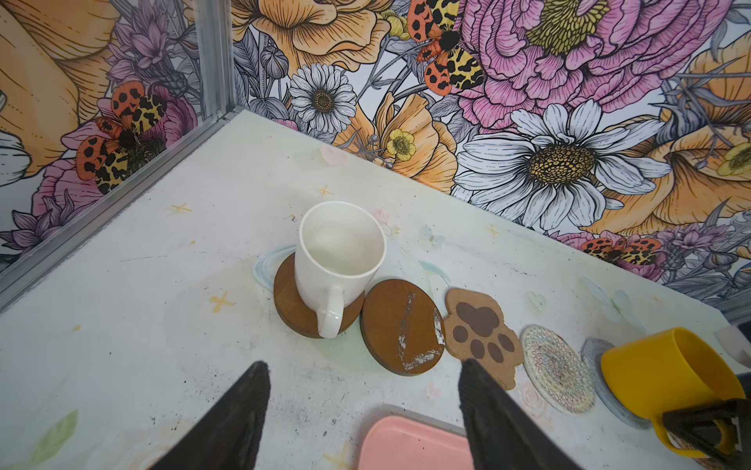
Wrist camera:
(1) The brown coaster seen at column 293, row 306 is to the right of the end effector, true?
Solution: no
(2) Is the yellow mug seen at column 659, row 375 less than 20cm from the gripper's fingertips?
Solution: no
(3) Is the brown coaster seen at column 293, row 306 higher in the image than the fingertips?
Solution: yes
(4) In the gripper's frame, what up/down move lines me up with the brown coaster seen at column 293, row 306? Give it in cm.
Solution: down: 11.6cm
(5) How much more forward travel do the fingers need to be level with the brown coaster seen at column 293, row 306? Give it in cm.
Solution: 16.3cm
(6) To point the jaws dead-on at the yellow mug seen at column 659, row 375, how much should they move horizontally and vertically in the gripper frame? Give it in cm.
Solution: right: 34.6cm, then down: 19.6cm
